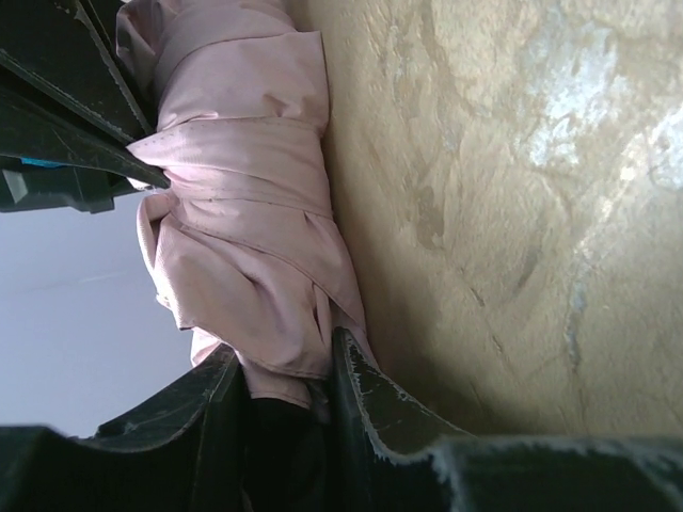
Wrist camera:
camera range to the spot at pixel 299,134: 15.0 cm.
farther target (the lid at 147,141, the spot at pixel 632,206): Not in frame.
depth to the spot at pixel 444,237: 11.2 cm.
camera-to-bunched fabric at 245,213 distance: 14.2 cm.
